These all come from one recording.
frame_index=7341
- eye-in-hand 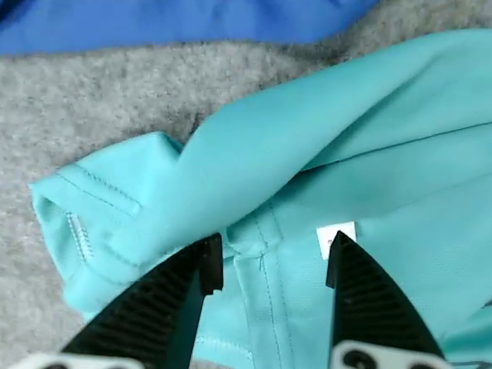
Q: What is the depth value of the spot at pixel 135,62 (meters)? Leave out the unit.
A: 0.147
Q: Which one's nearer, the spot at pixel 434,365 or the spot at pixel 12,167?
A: spot at pixel 434,365
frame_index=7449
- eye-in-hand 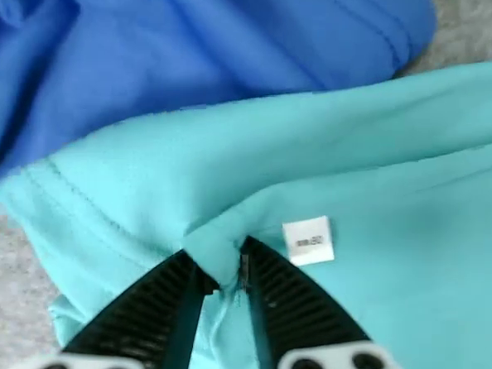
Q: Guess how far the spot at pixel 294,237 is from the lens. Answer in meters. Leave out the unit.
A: 0.143
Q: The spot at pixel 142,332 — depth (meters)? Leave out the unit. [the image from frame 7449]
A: 0.086
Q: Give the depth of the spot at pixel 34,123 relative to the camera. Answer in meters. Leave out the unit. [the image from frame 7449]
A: 0.131
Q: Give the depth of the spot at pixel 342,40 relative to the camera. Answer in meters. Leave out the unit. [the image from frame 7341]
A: 0.145
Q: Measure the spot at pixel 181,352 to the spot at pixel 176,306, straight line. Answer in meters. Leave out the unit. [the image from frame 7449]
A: 0.012
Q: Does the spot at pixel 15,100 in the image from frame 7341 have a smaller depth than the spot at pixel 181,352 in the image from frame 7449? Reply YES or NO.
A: NO
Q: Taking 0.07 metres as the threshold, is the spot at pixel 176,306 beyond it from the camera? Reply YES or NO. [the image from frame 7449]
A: YES
